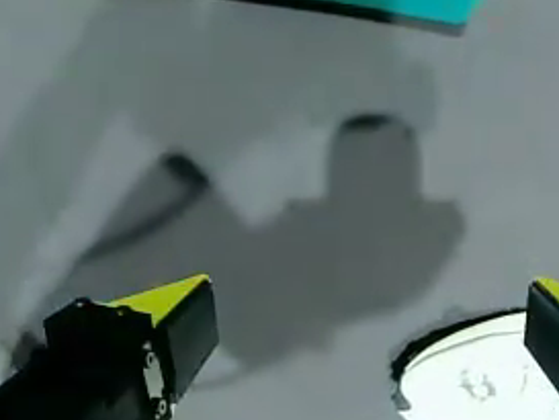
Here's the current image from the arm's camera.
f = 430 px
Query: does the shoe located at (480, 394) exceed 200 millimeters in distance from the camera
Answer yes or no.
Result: yes
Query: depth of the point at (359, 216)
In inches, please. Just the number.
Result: 13.0
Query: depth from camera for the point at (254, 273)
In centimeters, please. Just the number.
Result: 36.1
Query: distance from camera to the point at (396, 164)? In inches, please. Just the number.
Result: 12.4
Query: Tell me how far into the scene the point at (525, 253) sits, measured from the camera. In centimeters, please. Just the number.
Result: 30.7
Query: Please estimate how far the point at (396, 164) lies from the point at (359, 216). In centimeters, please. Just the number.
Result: 4.9
